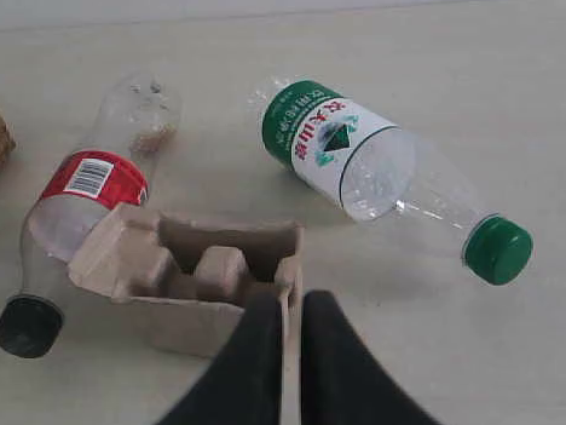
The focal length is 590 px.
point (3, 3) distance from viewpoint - 75 cm
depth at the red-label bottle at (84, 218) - 36 cm
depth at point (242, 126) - 50 cm
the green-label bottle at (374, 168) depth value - 36 cm
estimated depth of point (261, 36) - 63 cm
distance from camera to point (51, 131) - 55 cm
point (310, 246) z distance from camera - 38 cm
